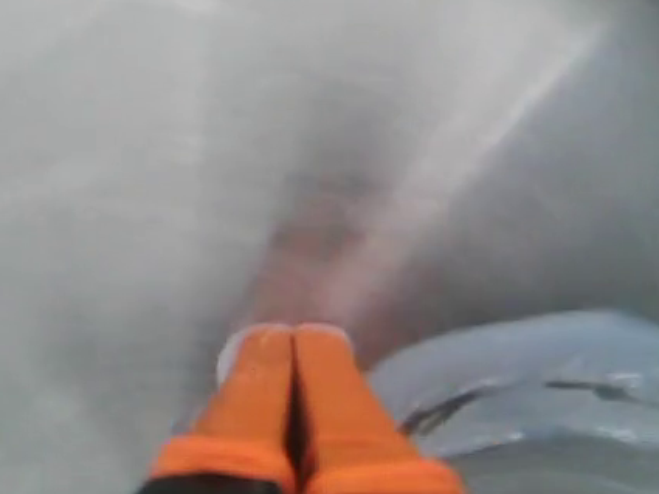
What distance separates the surface at (175, 0) from the surface at (448, 216)?
Answer:
~50 millimetres
For this image, determine the depth of the surface at (188, 247).
Answer:
~114 millimetres
I'd like the distance from the camera to the surface at (582, 293).
Answer:
~115 millimetres
I want to know how far the surface at (562, 61) is from the camera.
Answer:
~107 millimetres
The surface at (248, 324) is how far from the camera?
Answer:
~116 millimetres
Can you tell if the surface at (448, 216) is more than 230 millimetres away from the camera? True or false?
Answer:
false
Estimate the camera's range to the surface at (175, 0).
Answer:
~105 millimetres
